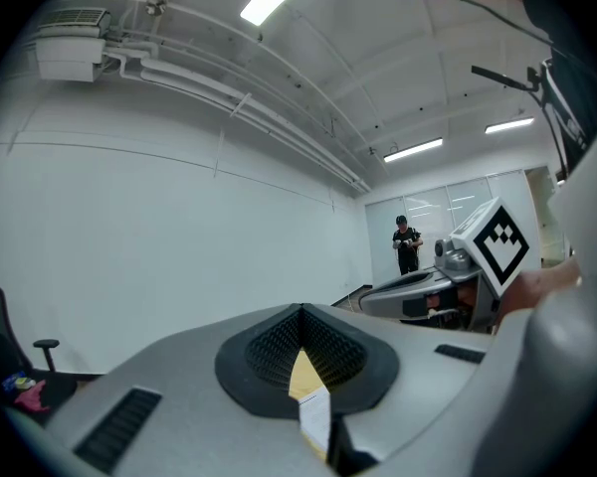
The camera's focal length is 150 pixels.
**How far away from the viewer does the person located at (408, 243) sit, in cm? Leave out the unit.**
225.1

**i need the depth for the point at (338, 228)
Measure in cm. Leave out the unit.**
311.6

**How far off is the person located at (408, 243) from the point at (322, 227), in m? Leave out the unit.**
1.548

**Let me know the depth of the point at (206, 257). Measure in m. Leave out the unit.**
1.325

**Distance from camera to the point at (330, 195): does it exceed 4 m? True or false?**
false

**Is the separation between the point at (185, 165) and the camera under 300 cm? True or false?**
true

